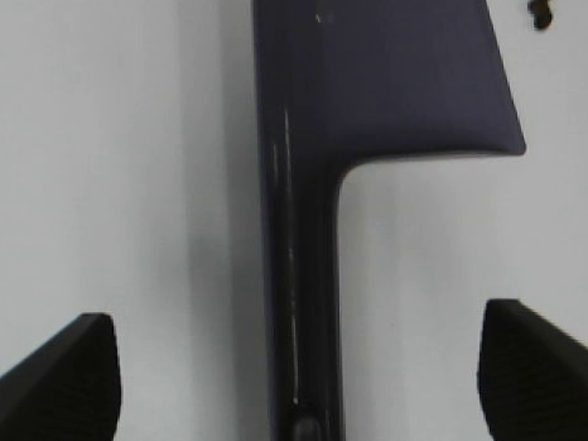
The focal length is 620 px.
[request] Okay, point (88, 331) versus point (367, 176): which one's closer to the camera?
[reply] point (88, 331)
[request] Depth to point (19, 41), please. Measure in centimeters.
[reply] 22.6
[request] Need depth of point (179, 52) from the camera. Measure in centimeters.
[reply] 23.2
